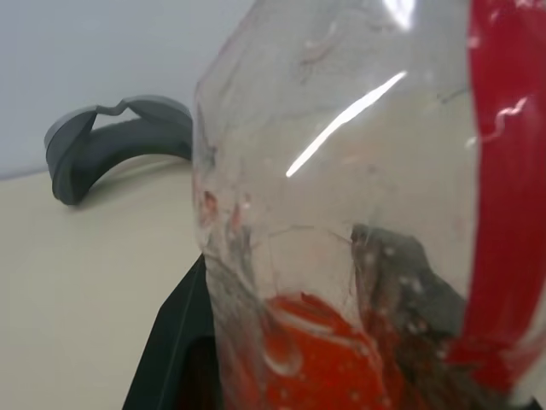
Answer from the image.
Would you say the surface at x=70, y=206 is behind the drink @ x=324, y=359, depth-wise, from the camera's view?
yes
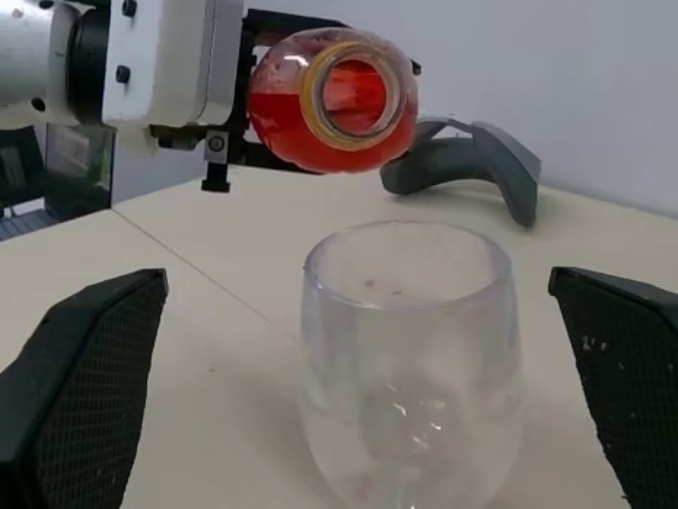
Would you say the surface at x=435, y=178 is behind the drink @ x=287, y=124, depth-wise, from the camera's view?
yes
